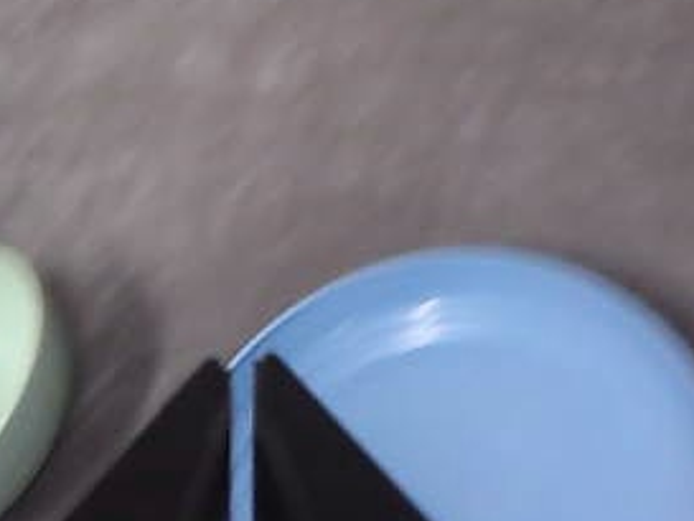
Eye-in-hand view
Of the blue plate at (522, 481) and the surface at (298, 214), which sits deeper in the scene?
The surface at (298, 214).

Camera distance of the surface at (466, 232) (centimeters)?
About 45.8 cm from the camera.

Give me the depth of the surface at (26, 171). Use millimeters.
That's 616 mm.

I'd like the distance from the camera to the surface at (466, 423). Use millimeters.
About 412 mm.

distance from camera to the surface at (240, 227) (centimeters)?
Roughly 51.5 cm.

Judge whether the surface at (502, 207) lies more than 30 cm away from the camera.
yes

